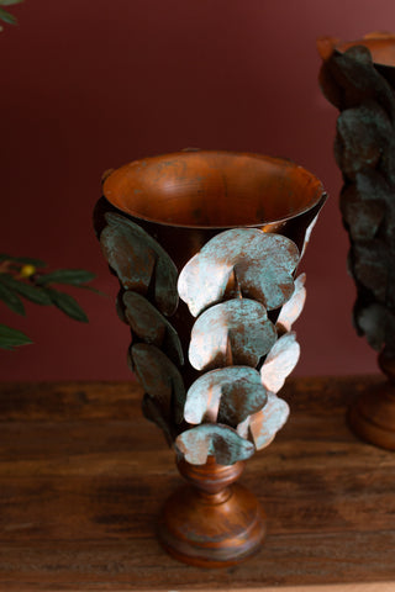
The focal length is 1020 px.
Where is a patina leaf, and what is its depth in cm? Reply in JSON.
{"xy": [242, 268], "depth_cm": 68.6}
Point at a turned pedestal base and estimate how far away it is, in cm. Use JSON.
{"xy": [211, 517], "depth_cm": 79.9}
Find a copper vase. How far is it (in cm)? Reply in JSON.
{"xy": [210, 321], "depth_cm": 69.3}
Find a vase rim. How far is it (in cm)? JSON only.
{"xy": [209, 181], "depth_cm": 78.7}
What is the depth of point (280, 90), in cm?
96.3
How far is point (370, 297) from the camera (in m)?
0.890
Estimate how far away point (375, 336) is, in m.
0.892
